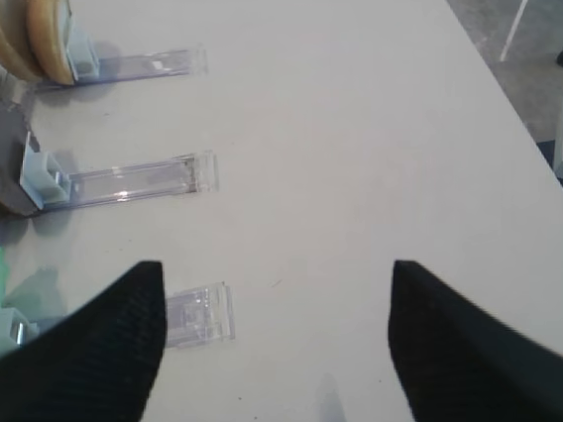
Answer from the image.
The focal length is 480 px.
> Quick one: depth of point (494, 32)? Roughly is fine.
73 inches
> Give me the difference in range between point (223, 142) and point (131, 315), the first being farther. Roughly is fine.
13 inches
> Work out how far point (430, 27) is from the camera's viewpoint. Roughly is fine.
20 inches
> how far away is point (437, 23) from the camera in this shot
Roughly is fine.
20 inches
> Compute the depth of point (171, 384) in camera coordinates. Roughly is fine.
12 inches
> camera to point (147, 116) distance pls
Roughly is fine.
17 inches
